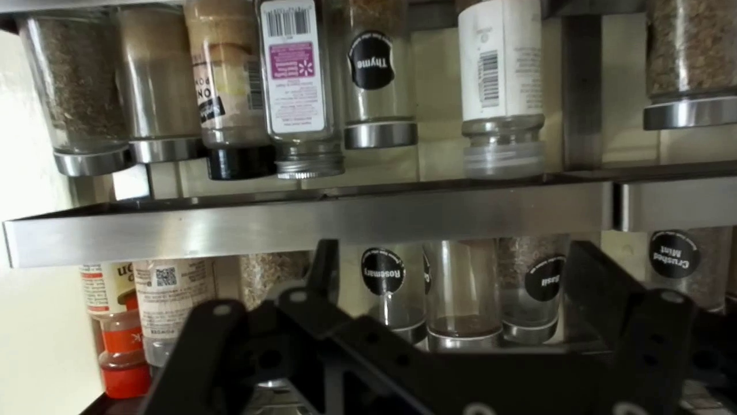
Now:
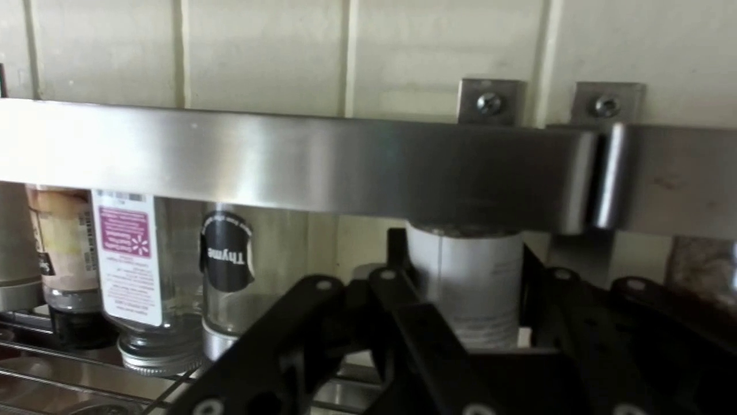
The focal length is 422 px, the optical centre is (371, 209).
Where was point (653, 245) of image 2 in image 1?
[623, 51]
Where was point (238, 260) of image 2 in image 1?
[383, 64]
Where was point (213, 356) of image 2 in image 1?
[365, 144]
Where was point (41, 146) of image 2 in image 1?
out of view
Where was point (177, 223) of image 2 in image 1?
[330, 50]
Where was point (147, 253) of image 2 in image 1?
[312, 73]
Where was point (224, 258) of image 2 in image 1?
[372, 64]
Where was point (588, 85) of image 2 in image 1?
out of view
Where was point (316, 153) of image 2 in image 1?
out of view
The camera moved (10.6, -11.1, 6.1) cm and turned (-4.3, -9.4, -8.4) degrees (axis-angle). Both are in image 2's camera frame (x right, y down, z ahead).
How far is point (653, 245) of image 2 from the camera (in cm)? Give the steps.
In image 1: (623, 51)
Lens distortion: small
Without the rotation = (623, 51) rotated by (4.3, 9.4, 8.4) degrees = (766, 41)
Parallax in y = 41 - 245 = -204 px
Pixels from centre = 41 - 209 = -168 px
Depth = (focal length × move down - pixels from centre × move ahead) / parallax = (422 × (-11.1) - (-168) × 6.1) / (-204) = (-4684.2 - (-1024.8)) / (-204) = -3659.4 / (-204) = 17.9 cm
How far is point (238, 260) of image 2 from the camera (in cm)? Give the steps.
In image 1: (383, 64)
Lens distortion: small
Without the rotation = (383, 64) rotated by (4.3, 9.4, 8.4) degrees = (479, 33)
Parallax in x = 479 - 238 = 241 px
Pixels from centre = 479 - 371 = 108 px
Depth = (focal length × move right - pixels from centre × move ahead) / parallax = (422 × 10.6 - 108 × 6.1) / 241 = (4473.2 - 658.8) / 241 = 3814.4 / 241 = 15.8 cm
